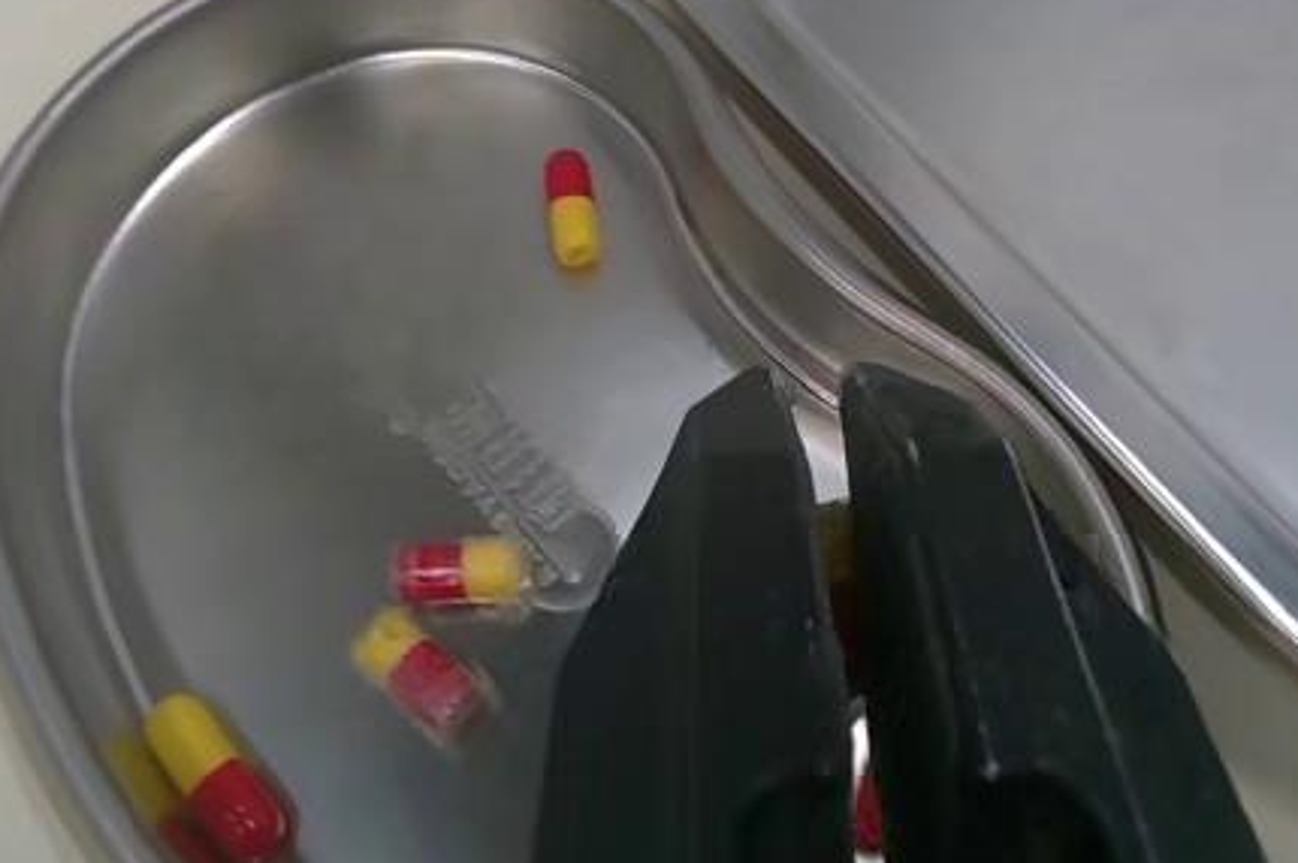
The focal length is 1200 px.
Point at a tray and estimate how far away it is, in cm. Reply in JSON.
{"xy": [273, 339], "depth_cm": 17.8}
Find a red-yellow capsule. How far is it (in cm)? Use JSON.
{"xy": [239, 813], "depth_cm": 13.5}
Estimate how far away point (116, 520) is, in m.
0.161
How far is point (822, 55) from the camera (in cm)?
21.0
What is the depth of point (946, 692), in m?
0.063
